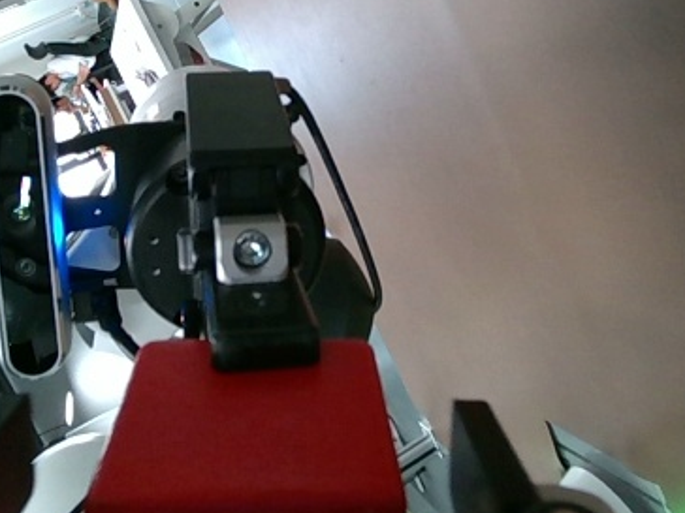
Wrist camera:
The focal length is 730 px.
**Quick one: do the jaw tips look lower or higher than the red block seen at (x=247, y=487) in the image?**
Higher.

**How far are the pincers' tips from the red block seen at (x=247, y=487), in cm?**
1.6 centimetres.

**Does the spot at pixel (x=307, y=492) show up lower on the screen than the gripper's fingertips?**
Yes.

